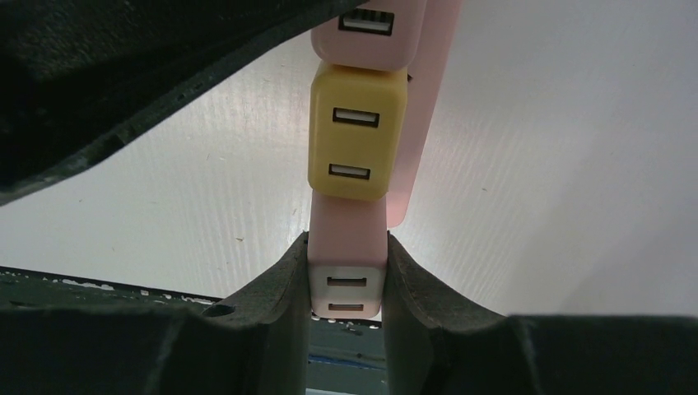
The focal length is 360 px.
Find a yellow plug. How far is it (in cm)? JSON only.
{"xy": [357, 95], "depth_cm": 9.2}
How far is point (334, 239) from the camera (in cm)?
11.2
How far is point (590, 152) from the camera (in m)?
0.178
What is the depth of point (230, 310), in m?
0.072
